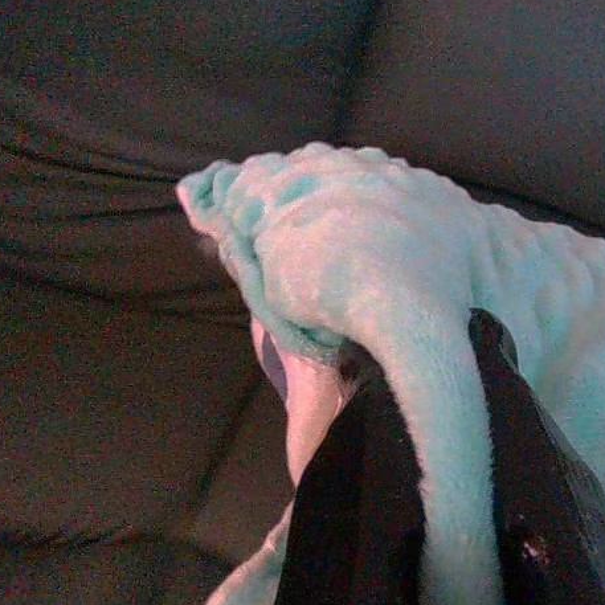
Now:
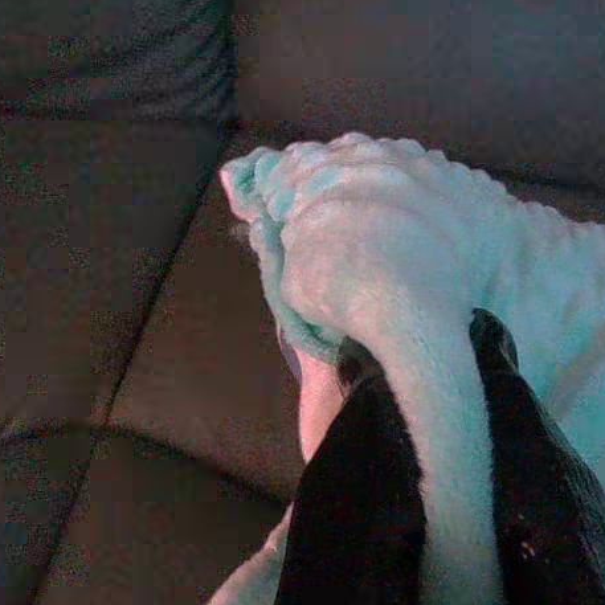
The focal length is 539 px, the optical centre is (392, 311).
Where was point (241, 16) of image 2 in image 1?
hidden
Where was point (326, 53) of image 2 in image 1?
hidden
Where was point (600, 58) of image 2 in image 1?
hidden
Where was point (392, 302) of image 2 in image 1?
moved
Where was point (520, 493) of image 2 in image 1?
on the gripper
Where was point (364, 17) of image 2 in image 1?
hidden
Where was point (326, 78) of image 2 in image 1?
hidden
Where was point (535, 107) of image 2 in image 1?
hidden
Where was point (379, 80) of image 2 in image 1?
hidden
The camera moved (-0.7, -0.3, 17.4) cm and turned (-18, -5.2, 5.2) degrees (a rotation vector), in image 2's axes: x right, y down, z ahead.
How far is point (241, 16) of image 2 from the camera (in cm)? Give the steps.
Match in image 1: hidden, so can't triangulate
Depth by eye ≈ 39.7 cm
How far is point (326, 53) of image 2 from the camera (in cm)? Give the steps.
Match in image 1: hidden, so can't triangulate
Depth by eye ≈ 39.3 cm
